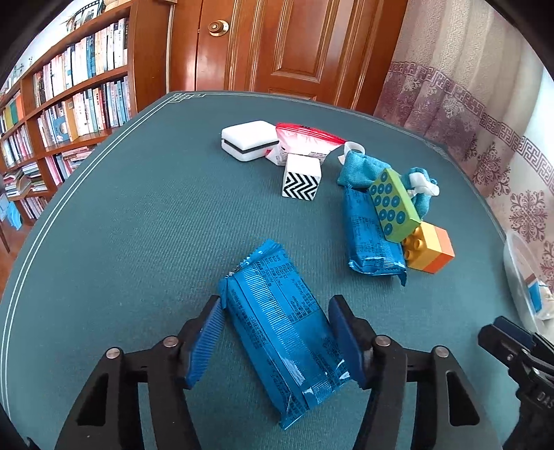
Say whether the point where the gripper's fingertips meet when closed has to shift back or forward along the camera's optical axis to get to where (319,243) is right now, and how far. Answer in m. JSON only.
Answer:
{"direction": "forward", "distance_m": 0.038}

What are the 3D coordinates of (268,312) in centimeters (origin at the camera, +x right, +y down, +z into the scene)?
(-0.5, 3.6, 10.6)

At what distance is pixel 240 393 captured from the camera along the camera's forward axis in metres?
0.096

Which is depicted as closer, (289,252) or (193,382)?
(193,382)

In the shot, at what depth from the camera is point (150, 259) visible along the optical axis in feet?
0.449

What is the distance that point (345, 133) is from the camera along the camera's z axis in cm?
31.8

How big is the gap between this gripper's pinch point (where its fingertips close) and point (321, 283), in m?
0.035

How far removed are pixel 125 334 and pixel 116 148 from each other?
26.7cm

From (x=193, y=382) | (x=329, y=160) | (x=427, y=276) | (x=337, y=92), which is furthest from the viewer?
(x=337, y=92)

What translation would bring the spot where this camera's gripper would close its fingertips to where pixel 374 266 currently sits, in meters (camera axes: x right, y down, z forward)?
(0.068, -0.019, 0.009)

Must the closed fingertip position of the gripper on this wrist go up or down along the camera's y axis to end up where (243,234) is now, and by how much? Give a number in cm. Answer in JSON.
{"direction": "up", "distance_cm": 4.1}

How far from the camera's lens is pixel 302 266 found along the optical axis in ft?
0.501

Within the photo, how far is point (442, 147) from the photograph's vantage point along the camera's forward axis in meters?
0.440

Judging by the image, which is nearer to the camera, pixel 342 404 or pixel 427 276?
pixel 342 404

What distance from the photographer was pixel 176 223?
0.522 ft

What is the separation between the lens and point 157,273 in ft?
0.431

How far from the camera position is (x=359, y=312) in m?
0.136

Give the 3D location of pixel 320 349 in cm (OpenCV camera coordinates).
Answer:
(2.2, 5.5, 10.0)

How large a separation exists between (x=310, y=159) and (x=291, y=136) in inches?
1.11

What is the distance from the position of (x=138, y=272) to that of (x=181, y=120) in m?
0.270

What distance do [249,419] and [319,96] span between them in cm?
91.3

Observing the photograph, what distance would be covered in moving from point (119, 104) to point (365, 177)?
0.880m

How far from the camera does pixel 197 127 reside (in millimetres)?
264

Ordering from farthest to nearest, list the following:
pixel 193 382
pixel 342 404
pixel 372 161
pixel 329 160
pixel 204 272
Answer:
pixel 329 160
pixel 372 161
pixel 204 272
pixel 342 404
pixel 193 382

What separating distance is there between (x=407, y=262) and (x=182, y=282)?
0.602 feet

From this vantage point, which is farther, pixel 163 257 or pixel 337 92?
pixel 337 92

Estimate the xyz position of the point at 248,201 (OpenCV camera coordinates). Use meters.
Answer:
(-0.026, -0.037, 0.184)
